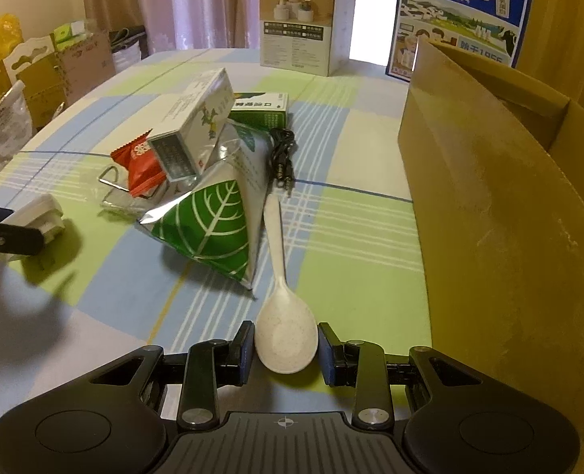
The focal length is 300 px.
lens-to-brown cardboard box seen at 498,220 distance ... 0.105 m.
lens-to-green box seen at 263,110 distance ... 0.291 m.
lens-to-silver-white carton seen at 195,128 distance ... 0.184 m.
